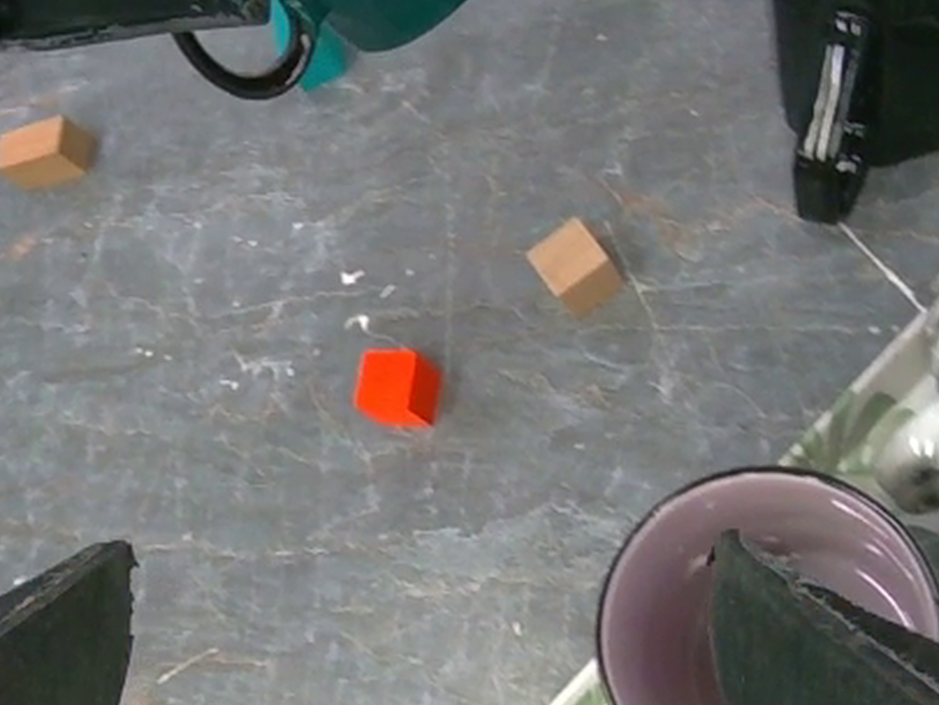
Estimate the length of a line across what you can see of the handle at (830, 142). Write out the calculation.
Physical span ≈ 6.9 cm
Endpoints: (826, 222), (837, 13)
Span in the image = √((837 - 826)² + (222 - 13)²) = 209 px
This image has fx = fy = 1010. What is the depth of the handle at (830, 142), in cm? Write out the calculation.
Distance = focal length · physical span / span in the image = 1010 · 6.9 / 209 = 33.3 cm
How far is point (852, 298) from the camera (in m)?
0.365
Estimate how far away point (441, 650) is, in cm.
39.5
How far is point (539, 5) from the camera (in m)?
0.465
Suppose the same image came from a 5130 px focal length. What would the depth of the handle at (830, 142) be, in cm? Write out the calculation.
Distance = focal length · physical span / span in the image = 5130 · 6.9 / 209 = 169.4 cm
